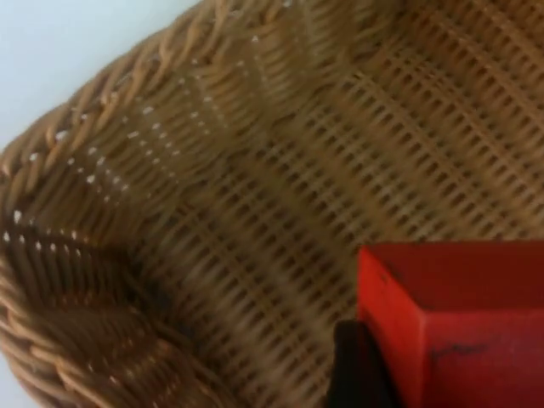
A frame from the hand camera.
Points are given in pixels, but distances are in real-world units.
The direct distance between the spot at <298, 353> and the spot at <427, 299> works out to 12.2cm.
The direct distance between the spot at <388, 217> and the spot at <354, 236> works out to 1.6cm.
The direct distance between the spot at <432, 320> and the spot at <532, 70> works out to 19.5cm.
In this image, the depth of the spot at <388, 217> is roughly 21.0cm.
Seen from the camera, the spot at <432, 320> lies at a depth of 7.6cm.
